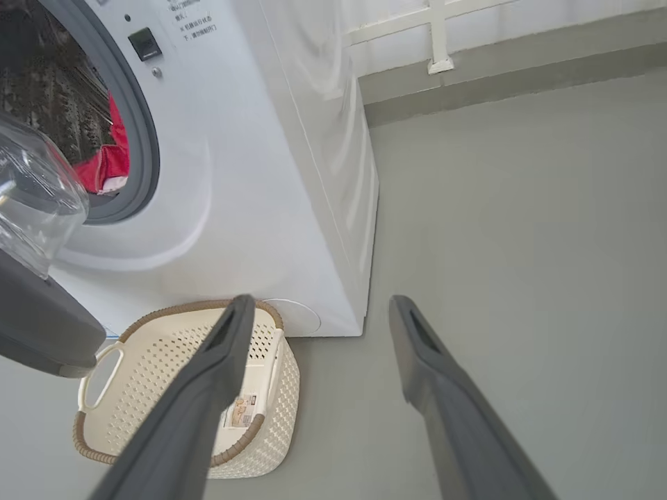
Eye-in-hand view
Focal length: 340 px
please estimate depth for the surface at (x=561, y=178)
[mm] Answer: 702
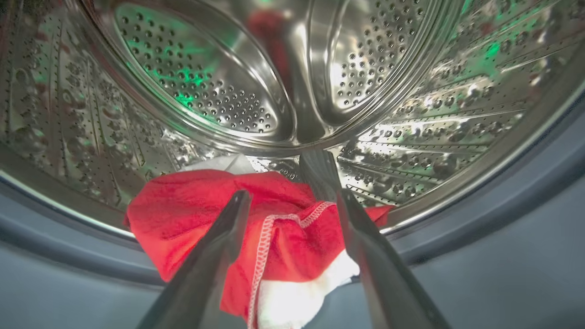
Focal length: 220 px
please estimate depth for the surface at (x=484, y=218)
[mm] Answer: 138
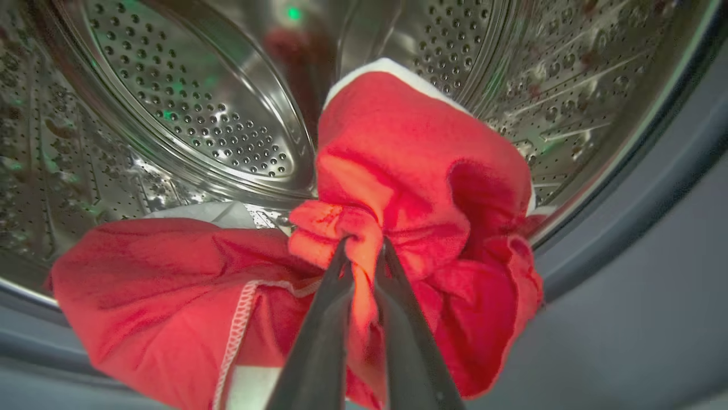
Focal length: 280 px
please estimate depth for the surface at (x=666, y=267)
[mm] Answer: 104
